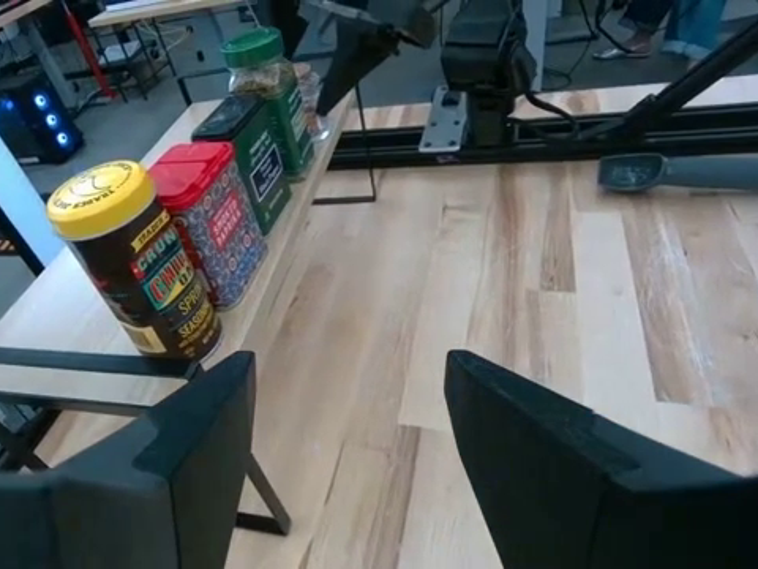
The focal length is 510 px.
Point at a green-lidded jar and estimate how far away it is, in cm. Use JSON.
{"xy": [264, 78], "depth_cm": 35.5}
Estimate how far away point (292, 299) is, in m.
0.536
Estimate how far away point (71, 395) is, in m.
0.292
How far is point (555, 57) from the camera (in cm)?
263.3
